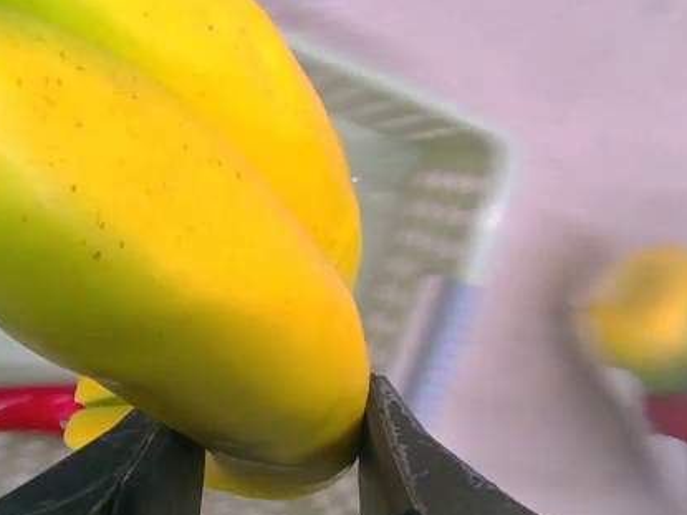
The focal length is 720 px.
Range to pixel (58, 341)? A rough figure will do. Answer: Along the camera's viewing axis, pixel (58, 341) is 0.08 metres out.
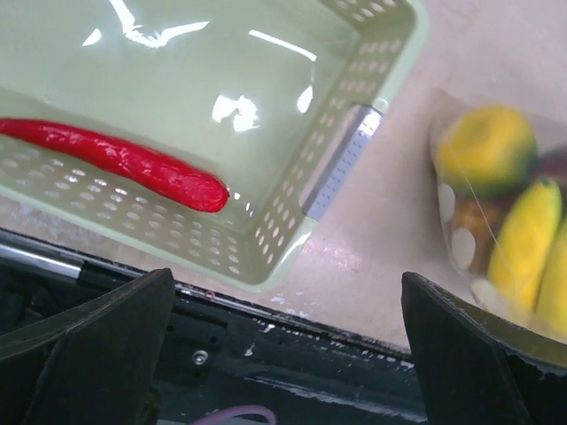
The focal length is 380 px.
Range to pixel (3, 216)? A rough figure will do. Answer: Along the camera's viewing axis, pixel (3, 216) is 0.30 metres out.
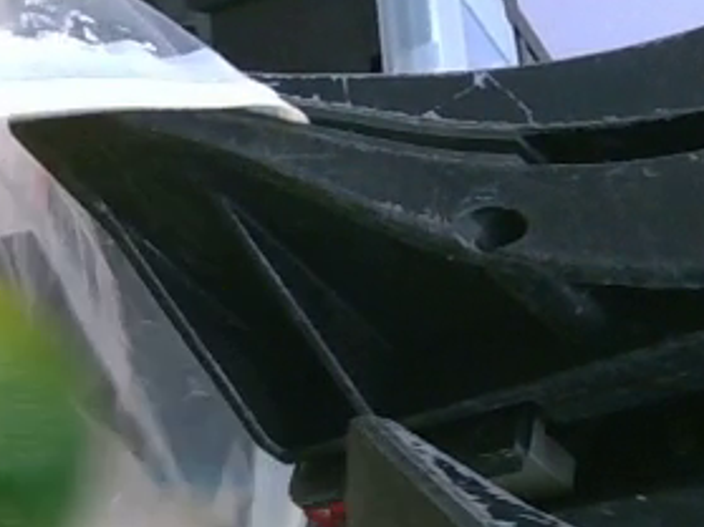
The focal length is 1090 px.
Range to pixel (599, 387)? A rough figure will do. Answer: Along the camera's viewing axis, pixel (599, 387) is 0.17 metres out.
